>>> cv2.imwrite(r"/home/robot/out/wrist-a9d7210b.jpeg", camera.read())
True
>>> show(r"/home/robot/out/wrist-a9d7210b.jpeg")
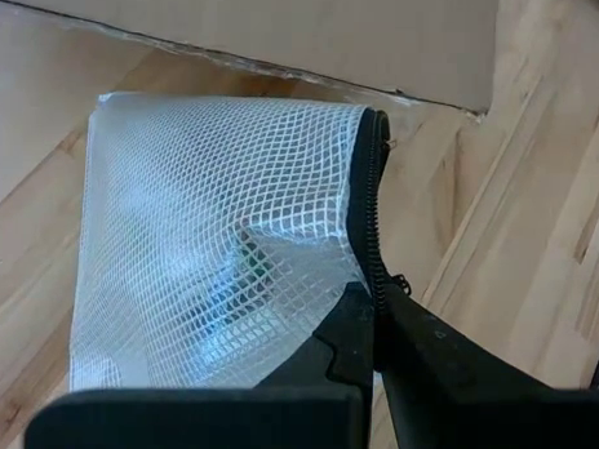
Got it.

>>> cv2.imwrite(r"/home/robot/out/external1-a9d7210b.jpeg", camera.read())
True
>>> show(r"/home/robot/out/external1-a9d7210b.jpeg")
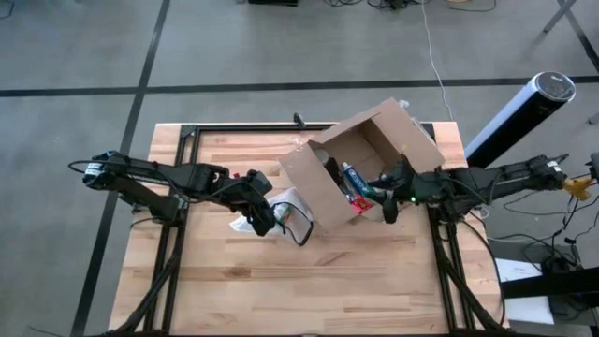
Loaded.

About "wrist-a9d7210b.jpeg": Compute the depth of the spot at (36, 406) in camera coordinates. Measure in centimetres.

25.6 cm.

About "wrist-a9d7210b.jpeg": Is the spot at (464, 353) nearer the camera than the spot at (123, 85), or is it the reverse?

The spot at (464, 353).

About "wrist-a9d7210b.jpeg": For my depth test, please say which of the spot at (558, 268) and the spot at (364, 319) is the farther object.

The spot at (558, 268).

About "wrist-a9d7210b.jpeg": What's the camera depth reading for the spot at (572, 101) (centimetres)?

42.5 cm.

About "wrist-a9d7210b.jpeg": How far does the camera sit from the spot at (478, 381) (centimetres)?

5.7 cm.

